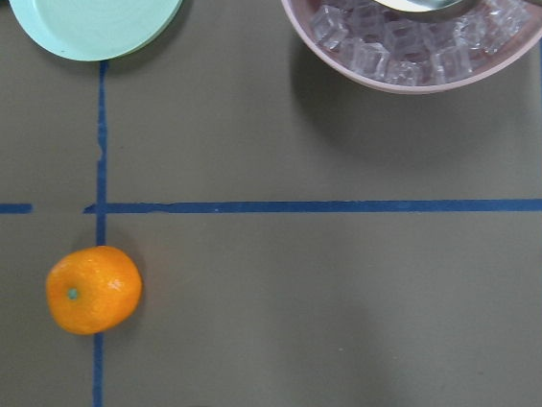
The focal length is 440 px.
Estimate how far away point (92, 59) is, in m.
0.42
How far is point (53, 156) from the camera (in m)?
0.43
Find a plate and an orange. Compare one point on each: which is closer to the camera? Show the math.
Plate: at (90, 3), depth ≈ 43.3 cm
Orange: at (94, 286), depth ≈ 36.1 cm
Comparison: 36.1 < 43.3
Answer: orange
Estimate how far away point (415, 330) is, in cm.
37.8
